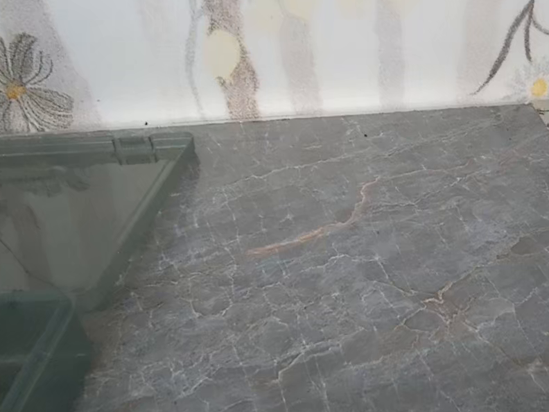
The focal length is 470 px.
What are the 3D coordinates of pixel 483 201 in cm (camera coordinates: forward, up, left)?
(34.9, 0.3, -16.7)

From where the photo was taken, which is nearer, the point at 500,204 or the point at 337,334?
the point at 337,334

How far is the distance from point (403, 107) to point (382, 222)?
210 millimetres

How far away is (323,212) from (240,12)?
0.732 feet

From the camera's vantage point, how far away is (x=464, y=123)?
1.426 ft

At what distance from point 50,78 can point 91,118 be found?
49 millimetres

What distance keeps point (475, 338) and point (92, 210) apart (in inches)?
11.80

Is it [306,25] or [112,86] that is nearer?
[306,25]

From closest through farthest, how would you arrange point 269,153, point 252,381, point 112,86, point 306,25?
point 252,381
point 269,153
point 306,25
point 112,86

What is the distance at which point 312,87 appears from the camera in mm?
512

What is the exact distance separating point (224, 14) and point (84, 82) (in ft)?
0.52

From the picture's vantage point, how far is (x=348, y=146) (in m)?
0.43

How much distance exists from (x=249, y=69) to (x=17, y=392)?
1.147ft

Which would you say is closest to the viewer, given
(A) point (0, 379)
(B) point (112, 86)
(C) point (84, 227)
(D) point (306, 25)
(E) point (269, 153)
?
(A) point (0, 379)

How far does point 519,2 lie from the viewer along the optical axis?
43.5 centimetres

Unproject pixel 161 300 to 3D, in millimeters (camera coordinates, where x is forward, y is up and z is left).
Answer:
(333, -55, 66)

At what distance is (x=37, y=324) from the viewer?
0.959 ft

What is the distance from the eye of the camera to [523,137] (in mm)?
404

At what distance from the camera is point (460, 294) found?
29.0cm

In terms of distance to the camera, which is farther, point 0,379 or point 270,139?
point 270,139

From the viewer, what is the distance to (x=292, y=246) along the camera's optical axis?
1.144ft

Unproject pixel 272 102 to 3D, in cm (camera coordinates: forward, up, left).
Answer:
(52.6, 10.7, -0.3)

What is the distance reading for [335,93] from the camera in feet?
1.68
